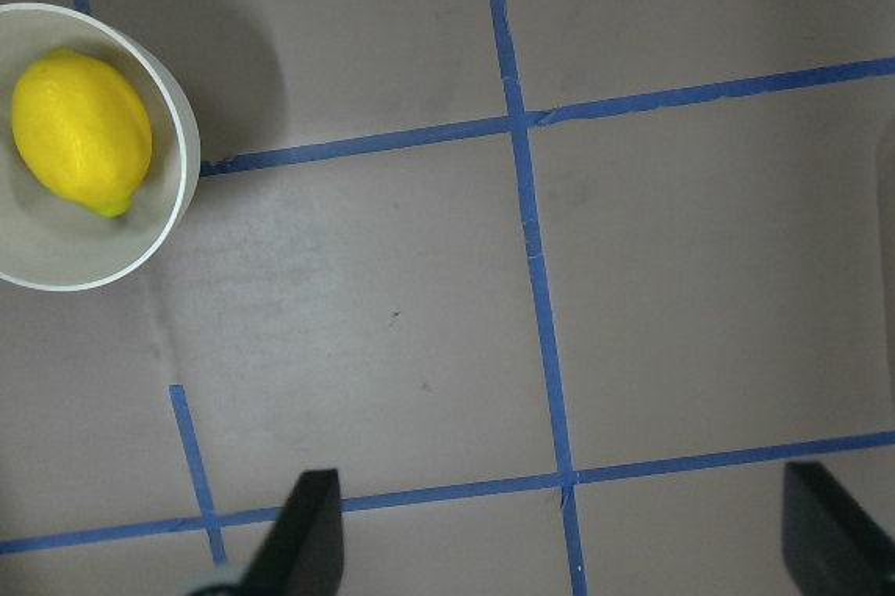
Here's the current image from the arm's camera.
1. What's the offset between my fingertips and the bowl at pixel [60, 247], per axis of my own frame? In centimeters, please. No need to be exact.
left 27 / up 1 / forward 26
